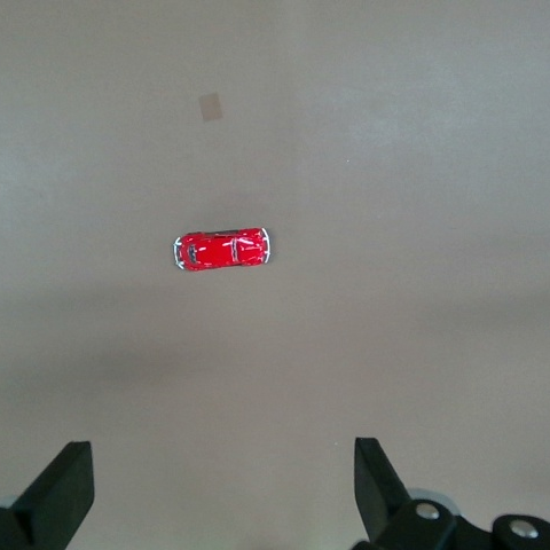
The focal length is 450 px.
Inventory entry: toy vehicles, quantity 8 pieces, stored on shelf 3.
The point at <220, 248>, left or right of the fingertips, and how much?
left 1.2 inches
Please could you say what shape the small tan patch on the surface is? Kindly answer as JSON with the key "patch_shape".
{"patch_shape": "rectangular"}
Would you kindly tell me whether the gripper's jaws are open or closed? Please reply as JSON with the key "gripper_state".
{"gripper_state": "open"}
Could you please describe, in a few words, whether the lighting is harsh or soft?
Soft, diffuse lighting
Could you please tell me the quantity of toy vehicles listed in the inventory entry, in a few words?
8 pieces
